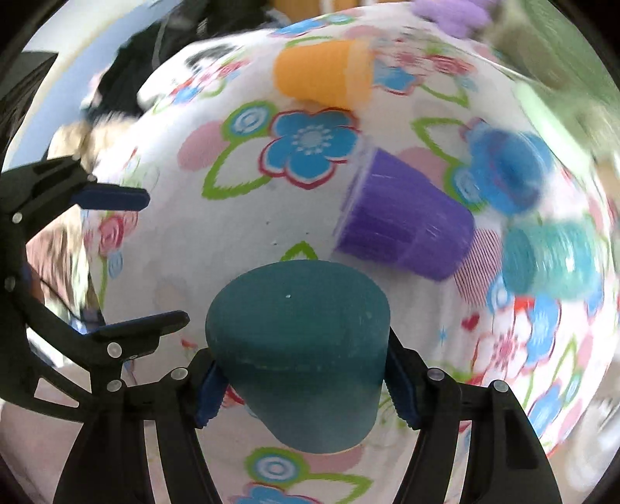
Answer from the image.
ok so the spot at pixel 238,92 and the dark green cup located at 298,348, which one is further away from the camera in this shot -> From the camera's viewpoint, the farther of the spot at pixel 238,92 and the dark green cup located at 298,348 is the spot at pixel 238,92.
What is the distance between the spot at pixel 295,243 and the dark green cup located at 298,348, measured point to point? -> The direct distance between the spot at pixel 295,243 and the dark green cup located at 298,348 works out to 0.118 metres.
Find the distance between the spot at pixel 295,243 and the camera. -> Along the camera's viewing axis, the spot at pixel 295,243 is 0.171 metres out.
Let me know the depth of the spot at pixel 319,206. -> In this image, the depth of the spot at pixel 319,206 is roughly 0.173 metres.
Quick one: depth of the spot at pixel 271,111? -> Looking through the camera, the spot at pixel 271,111 is about 0.190 metres away.
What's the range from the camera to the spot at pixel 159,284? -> Relative to the camera, the spot at pixel 159,284 sits at a depth of 0.181 metres.
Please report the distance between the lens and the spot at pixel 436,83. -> Looking through the camera, the spot at pixel 436,83 is about 0.176 metres away.
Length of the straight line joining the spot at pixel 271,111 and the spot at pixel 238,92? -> A string stretched from the spot at pixel 271,111 to the spot at pixel 238,92 would measure 0.059 metres.
